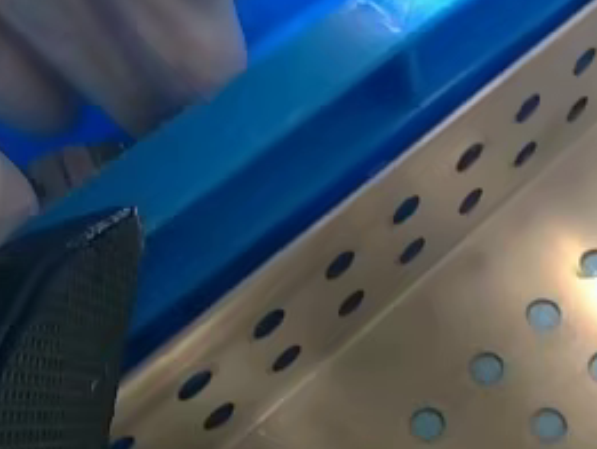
distance from the point at 28,431 to the point at 142,184 (m):
0.065
the point at 154,111 camera range (m):
0.163
the point at 357,147 depth (m):
0.161
